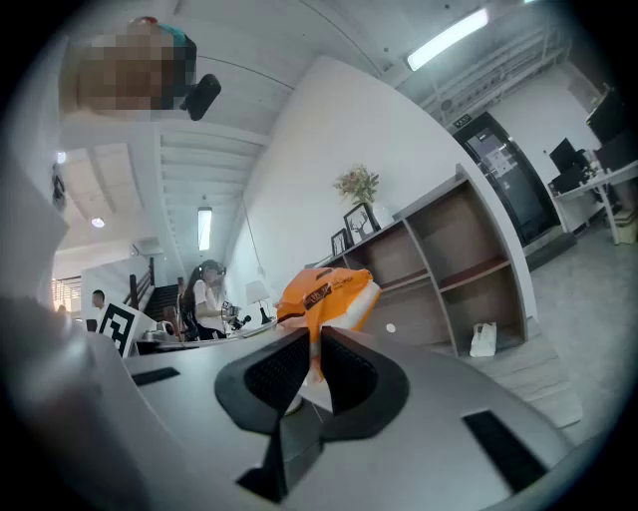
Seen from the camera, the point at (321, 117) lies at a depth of 86.1 cm.
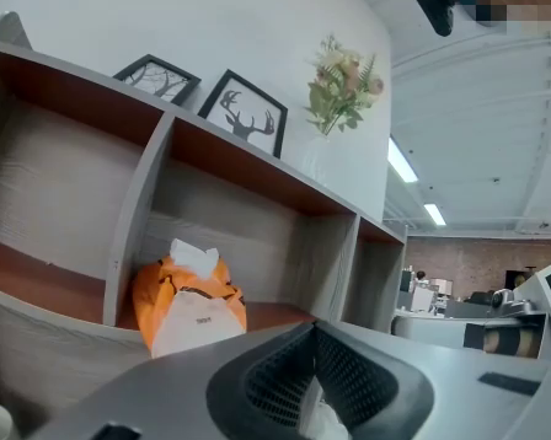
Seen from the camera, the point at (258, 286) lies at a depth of 35.8 cm.
